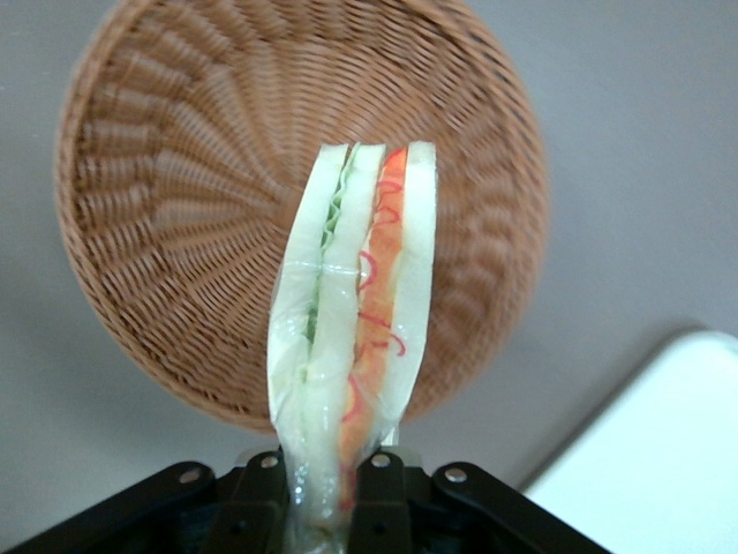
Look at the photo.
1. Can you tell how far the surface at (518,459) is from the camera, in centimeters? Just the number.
35.3
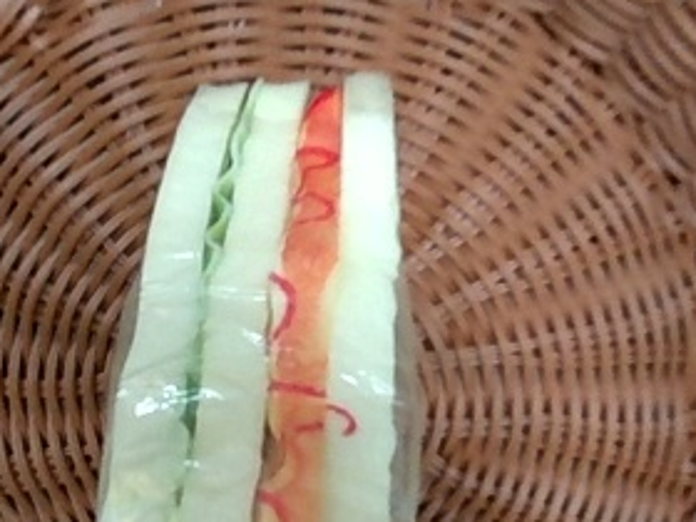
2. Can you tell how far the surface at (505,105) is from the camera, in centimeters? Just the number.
24.0
